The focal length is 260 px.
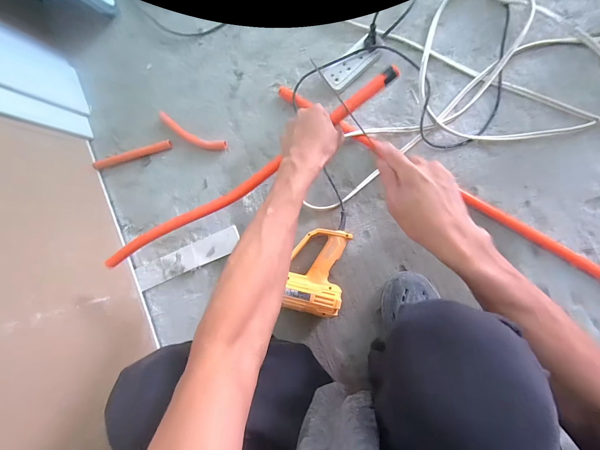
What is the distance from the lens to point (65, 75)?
74.9 centimetres

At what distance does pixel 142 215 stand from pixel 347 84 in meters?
0.644

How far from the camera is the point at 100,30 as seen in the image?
780 millimetres

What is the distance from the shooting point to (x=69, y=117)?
727mm

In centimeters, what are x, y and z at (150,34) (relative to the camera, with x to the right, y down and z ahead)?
(-43.4, -55.3, 75.4)

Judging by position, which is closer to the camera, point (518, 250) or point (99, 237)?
point (518, 250)

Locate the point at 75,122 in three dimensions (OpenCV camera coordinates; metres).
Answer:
(-0.639, -0.292, 0.737)

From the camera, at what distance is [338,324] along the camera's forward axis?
1.967 feet

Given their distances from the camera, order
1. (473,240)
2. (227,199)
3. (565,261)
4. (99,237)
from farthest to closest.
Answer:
1. (99,237)
2. (565,261)
3. (227,199)
4. (473,240)

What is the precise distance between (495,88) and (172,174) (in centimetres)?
82.0

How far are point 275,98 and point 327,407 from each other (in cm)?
66.8

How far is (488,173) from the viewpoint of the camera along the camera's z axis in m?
0.585

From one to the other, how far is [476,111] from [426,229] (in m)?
0.488

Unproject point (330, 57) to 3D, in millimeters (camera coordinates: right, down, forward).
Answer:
(77, -427, 661)

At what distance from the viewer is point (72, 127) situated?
2.373 feet

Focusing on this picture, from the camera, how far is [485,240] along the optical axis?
0.278 m

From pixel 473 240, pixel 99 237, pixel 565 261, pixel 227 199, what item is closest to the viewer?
pixel 473 240

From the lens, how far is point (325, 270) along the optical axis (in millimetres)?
579

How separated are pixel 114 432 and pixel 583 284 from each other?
83.4 cm

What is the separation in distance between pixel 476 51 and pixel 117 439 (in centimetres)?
92.4

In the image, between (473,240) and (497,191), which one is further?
(497,191)

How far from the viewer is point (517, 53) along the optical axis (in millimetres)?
605

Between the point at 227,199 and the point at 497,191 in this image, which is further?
the point at 497,191
